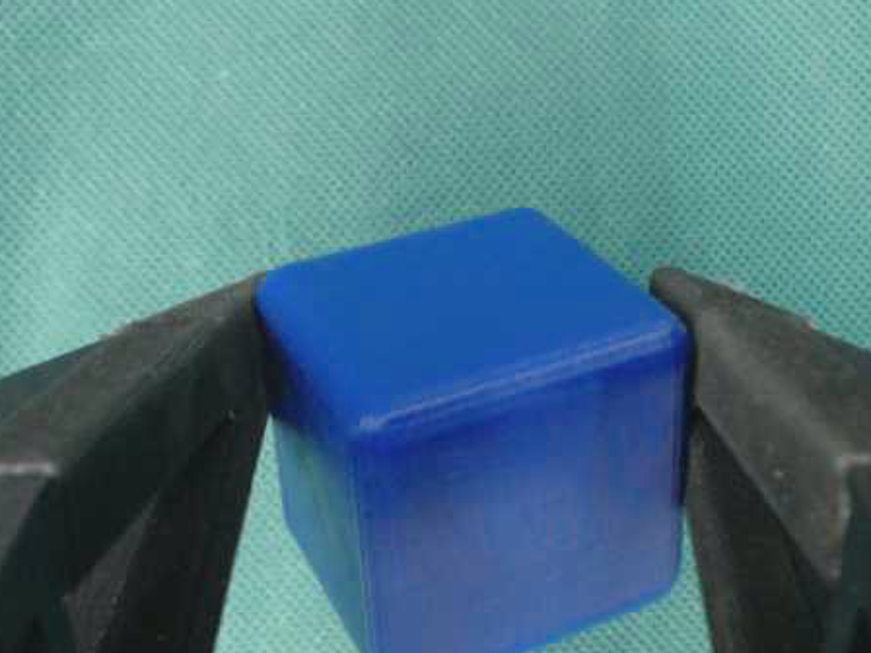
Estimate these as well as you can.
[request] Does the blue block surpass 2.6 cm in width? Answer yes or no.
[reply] Yes.
